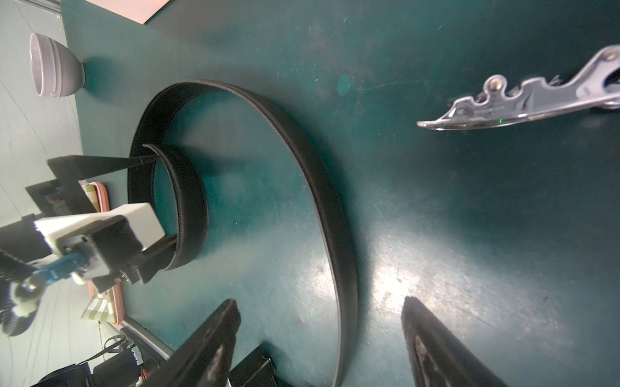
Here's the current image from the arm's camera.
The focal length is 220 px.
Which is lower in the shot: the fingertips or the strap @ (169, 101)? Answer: the fingertips
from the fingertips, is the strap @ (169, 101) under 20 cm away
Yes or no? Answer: no
